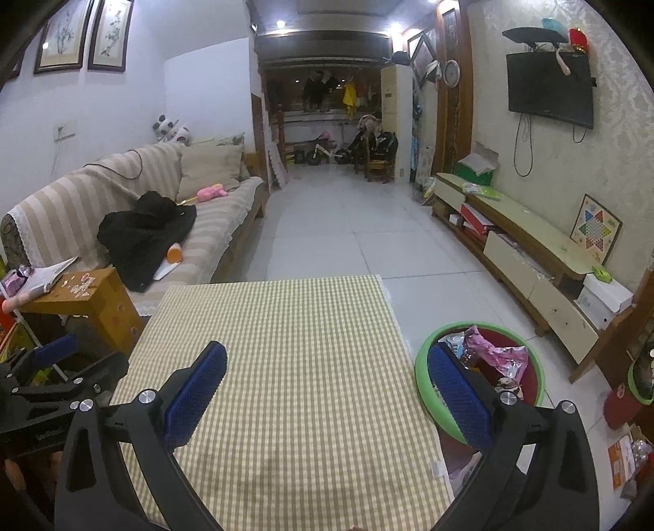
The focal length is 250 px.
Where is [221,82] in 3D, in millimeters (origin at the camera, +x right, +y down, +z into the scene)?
(-895, -1623, 1524)

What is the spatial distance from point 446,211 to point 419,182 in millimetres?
1234

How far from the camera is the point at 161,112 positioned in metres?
1.48

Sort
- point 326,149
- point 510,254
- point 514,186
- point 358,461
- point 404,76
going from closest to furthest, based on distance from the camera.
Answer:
point 358,461 < point 510,254 < point 514,186 < point 404,76 < point 326,149

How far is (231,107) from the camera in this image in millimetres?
1678

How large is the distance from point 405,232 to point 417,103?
2112 mm

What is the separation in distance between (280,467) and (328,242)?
1561mm

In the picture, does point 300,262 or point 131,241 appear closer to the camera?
point 131,241

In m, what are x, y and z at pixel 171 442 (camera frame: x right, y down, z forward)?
(-0.051, 0.055, 0.057)

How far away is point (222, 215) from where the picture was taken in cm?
116.9

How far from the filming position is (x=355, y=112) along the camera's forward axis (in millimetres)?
3949

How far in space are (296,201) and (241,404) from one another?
7.852 feet

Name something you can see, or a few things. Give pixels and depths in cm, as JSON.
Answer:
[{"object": "wrappers", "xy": [497, 353], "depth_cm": 37.5}, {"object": "tablecloth", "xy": [282, 347], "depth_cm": 42.6}]

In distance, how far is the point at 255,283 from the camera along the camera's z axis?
0.59m

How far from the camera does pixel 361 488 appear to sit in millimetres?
224

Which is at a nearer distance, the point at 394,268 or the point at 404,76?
the point at 394,268

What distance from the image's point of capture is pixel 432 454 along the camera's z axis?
25.3 cm

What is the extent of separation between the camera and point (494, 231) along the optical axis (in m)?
1.28
